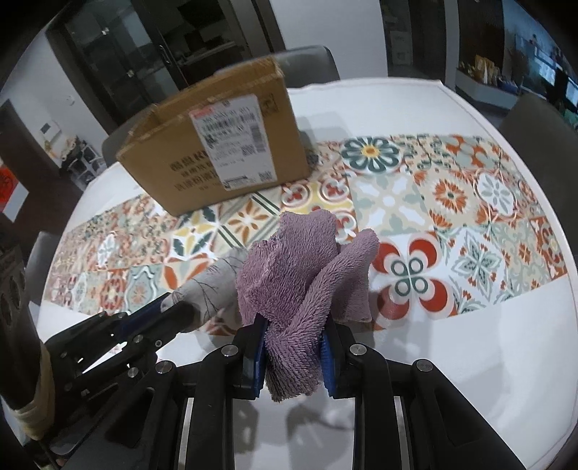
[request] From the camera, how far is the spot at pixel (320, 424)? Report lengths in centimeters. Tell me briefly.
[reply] Seen from the camera, the spot at pixel (320, 424) lies at a depth of 15.4 centimeters.
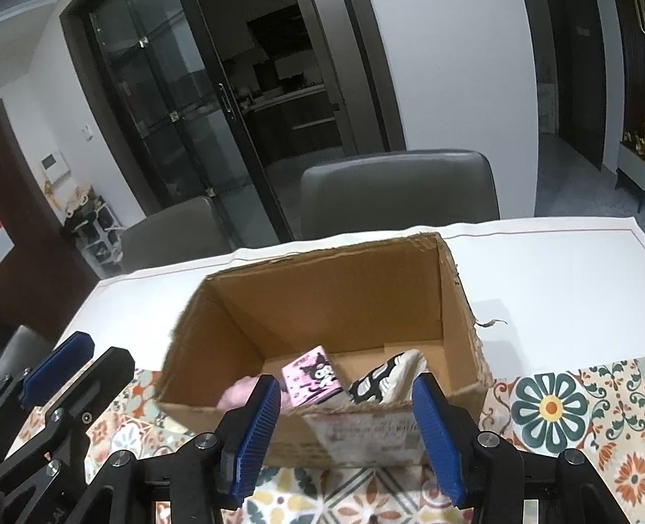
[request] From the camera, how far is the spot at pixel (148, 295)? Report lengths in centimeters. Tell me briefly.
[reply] Seen from the camera, the spot at pixel (148, 295) lies at a depth of 63.6 centimeters.
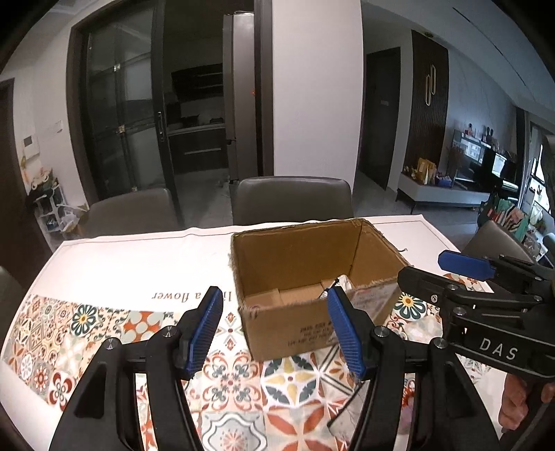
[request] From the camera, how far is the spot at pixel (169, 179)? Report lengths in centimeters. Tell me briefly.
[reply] Seen from the camera, the spot at pixel (169, 179) lies at a depth of 137.3 centimeters.
